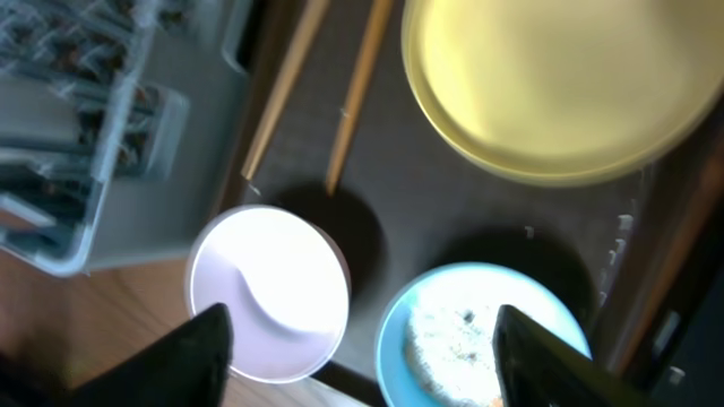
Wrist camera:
Prompt: Let me know the depth of the spot at column 578, row 161.
Response: 23.3 centimeters

Prompt: What distance is there between the spot at column 479, row 346 and the spot at column 368, row 328?
Response: 8.0 centimeters

Prompt: Depth reading at the spot at column 275, row 214?
Response: 24.7 centimeters

Prompt: The spot at column 479, row 346 further away than the spot at column 18, row 188?
Response: nope

Prompt: Is the spot at column 690, row 85 nearer than 9 centimeters to the camera or not?
Response: nope

